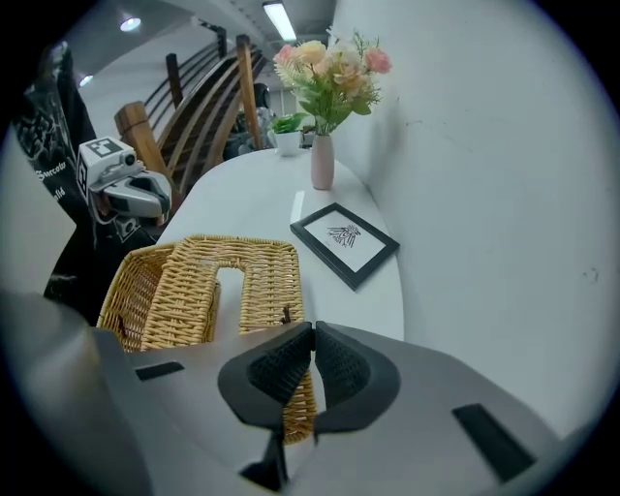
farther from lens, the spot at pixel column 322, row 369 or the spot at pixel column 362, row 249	spot at pixel column 362, row 249
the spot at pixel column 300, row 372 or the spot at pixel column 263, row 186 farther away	spot at pixel column 263, row 186
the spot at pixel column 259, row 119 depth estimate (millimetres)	2403
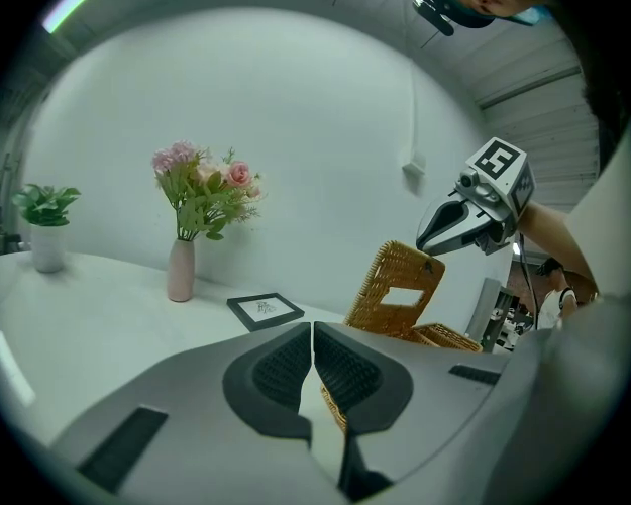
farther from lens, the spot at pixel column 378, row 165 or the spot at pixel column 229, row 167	spot at pixel column 378, row 165
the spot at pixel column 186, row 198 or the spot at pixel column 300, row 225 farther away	spot at pixel column 300, row 225
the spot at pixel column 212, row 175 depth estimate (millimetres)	223
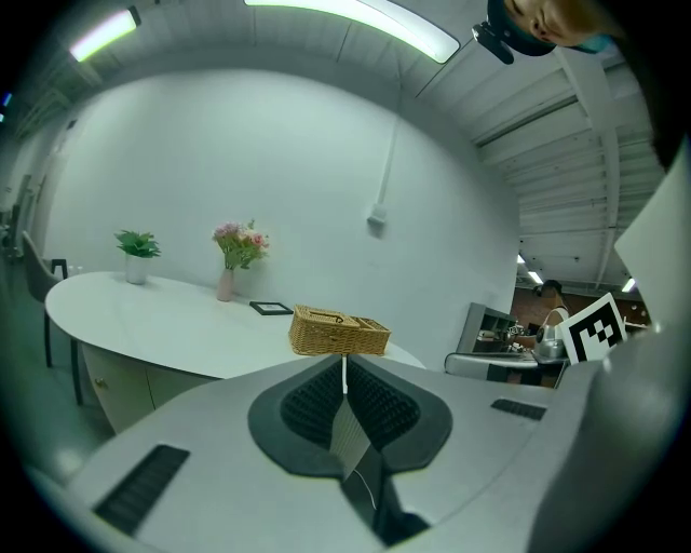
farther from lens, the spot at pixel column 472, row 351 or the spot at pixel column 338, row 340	spot at pixel column 472, row 351
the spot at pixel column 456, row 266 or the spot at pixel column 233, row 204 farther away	spot at pixel column 456, row 266
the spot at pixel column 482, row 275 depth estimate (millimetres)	1220
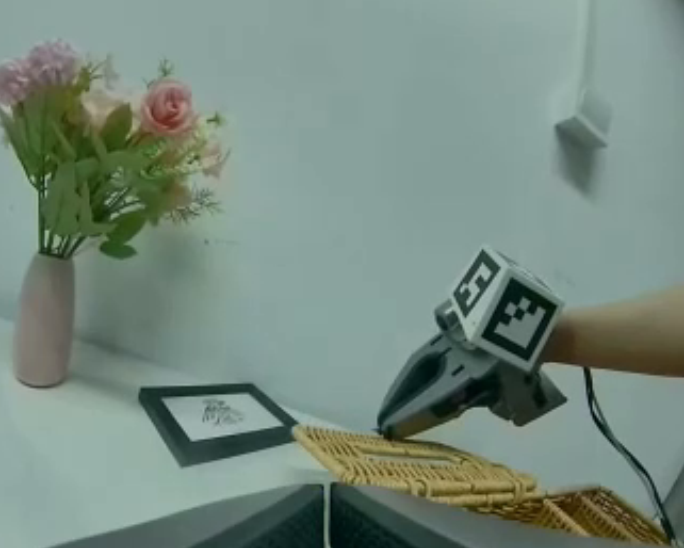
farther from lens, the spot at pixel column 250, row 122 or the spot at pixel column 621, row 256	spot at pixel column 621, row 256
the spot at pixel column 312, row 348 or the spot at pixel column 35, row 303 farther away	spot at pixel column 312, row 348
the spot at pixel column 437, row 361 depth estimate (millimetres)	306
